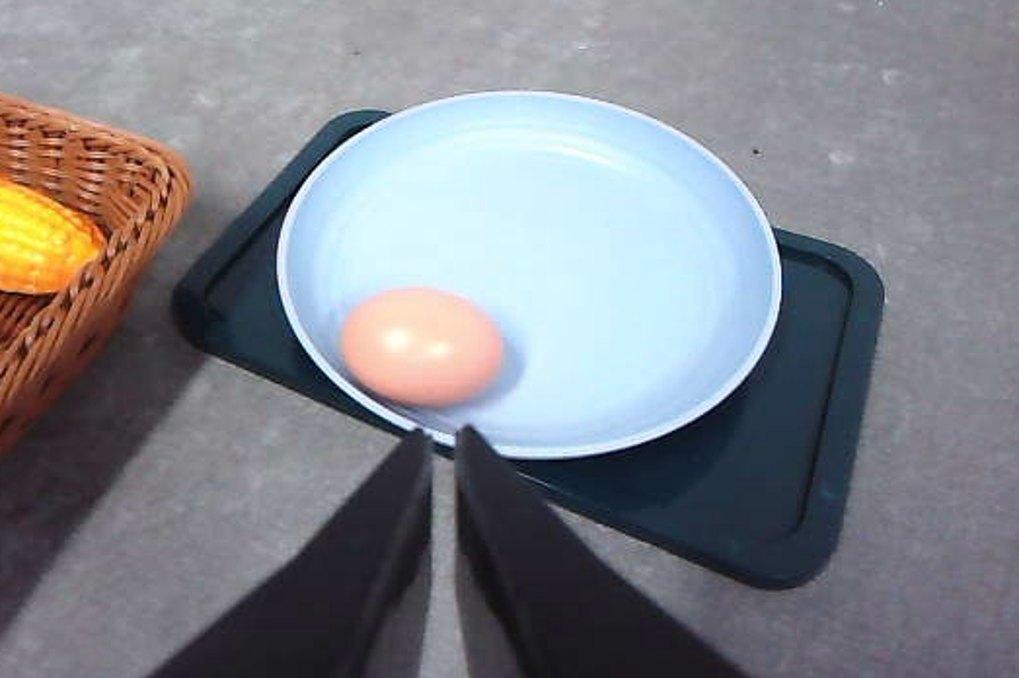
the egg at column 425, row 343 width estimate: 1.6 inches
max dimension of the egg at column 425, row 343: 2.3 inches
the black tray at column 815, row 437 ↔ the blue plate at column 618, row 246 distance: 4.3 inches
